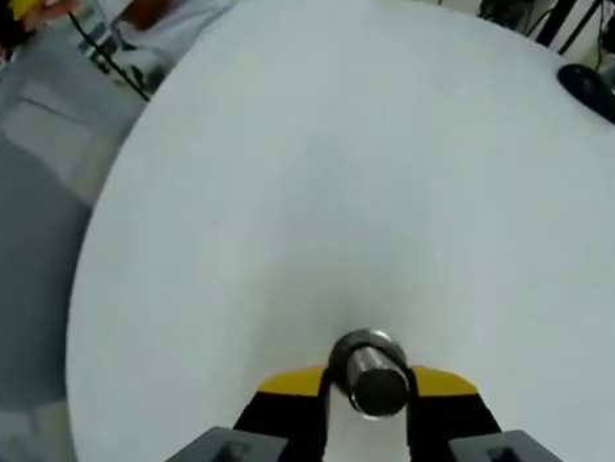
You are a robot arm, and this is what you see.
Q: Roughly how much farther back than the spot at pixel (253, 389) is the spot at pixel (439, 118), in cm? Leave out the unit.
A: 3.9
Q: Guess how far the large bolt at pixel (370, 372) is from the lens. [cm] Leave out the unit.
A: 7.4
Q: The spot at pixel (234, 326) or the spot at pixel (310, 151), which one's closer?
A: spot at pixel (234, 326)
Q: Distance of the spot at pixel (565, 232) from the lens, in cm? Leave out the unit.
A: 13.3
